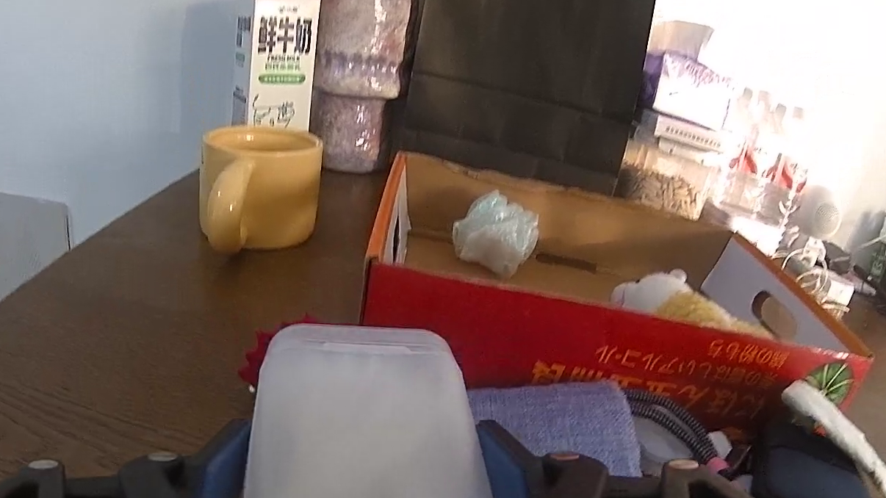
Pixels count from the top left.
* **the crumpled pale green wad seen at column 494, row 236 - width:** 6.0cm.
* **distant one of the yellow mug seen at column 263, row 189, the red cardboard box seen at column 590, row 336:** The yellow mug.
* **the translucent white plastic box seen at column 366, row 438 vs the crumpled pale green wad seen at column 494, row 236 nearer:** The translucent white plastic box.
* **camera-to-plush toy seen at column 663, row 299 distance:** 32.1cm.
